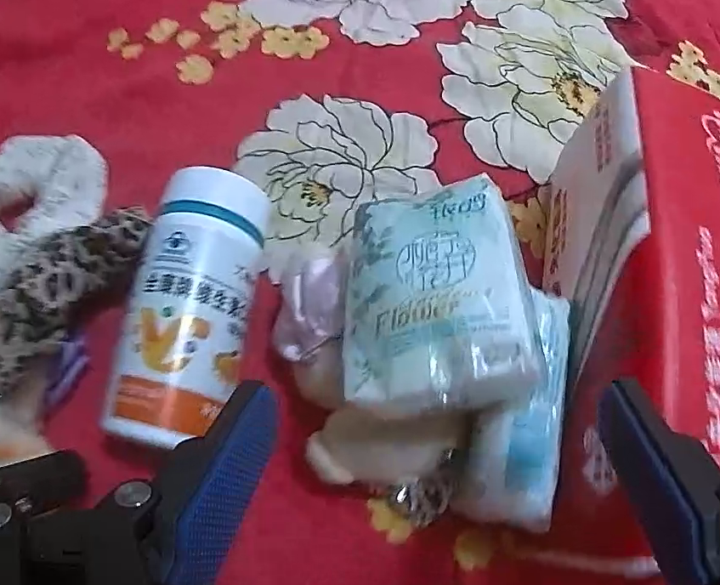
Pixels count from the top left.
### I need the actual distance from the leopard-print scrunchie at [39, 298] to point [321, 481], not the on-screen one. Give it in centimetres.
12.5

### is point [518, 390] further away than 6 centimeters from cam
Yes

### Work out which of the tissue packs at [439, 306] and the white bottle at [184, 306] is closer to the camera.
tissue packs

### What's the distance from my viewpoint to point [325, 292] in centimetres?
19.1

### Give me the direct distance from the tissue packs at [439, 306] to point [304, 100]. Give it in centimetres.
16.6

